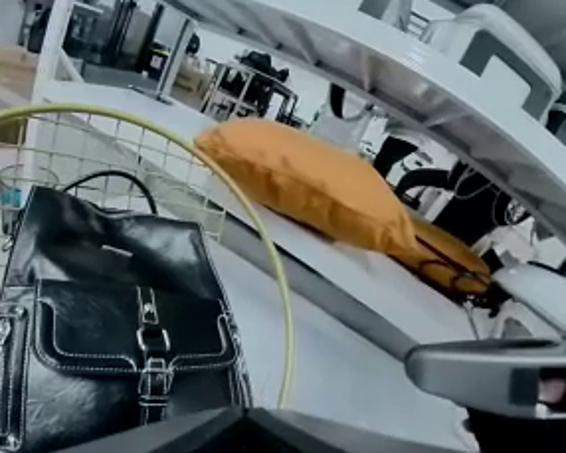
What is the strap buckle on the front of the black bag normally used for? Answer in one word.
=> Fastening
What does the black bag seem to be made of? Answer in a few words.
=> Shiny leather or faux leather
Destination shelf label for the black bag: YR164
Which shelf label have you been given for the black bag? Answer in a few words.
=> YR164
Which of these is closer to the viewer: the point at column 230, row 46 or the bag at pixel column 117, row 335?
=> the bag at pixel column 117, row 335
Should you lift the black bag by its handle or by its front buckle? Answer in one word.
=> Handle
